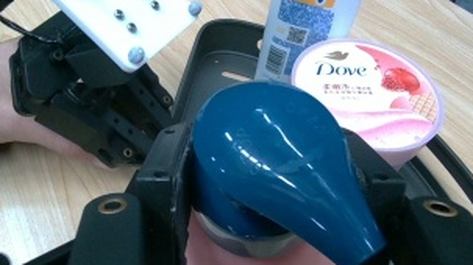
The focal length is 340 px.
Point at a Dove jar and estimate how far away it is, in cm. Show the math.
Position in the image: (378, 92)
Opposite edges: (316, 45), (432, 137)
Size in pixels = √((432 - 316)² + (137 - 45)²) = 148 px
True size ≈ 9.4 cm
Depth = focal length × true size / size in pixels = 340 × 9.4 / 148 = 21.6 cm
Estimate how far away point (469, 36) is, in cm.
37.6
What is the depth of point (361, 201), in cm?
7.1
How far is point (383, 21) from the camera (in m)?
0.382
